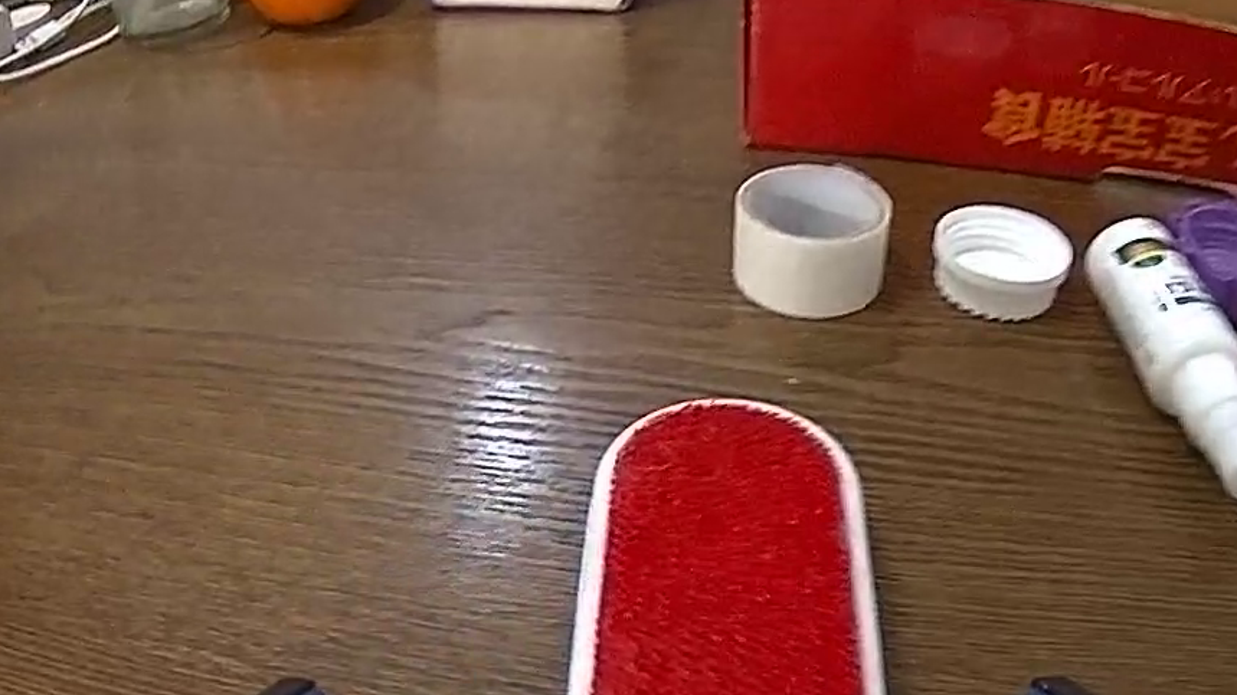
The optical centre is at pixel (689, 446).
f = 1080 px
Estimate where the tape roll is relative to the camera in 3D, returning x, y, z in cm with axes x right, y up, z backward.
(4.0, 5.5, -31.7)
